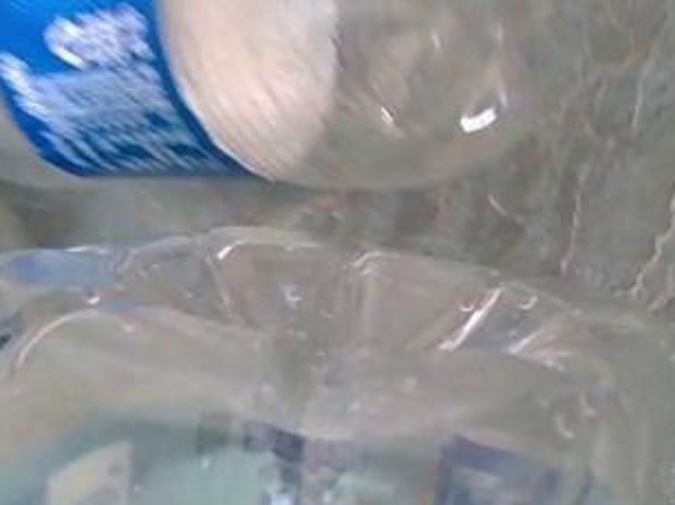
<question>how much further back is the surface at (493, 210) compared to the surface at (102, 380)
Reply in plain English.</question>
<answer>The depth of the surface at (493, 210) exceeds that of the surface at (102, 380) by 92 mm.</answer>
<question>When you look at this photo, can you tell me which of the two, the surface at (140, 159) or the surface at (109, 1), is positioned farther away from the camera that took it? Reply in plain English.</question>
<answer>Between the surface at (140, 159) and the surface at (109, 1), the more distant from the lens is the surface at (140, 159).</answer>
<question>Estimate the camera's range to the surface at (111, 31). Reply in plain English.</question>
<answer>Relative to the camera, the surface at (111, 31) sits at a depth of 135 mm.</answer>
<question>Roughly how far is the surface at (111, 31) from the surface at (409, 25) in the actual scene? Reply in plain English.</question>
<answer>The Euclidean distance from the surface at (111, 31) to the surface at (409, 25) measures 48 mm.</answer>
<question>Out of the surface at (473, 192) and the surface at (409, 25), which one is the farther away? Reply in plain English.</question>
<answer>Measured from the camera, the farther of the surface at (473, 192) and the surface at (409, 25) is the surface at (473, 192).</answer>
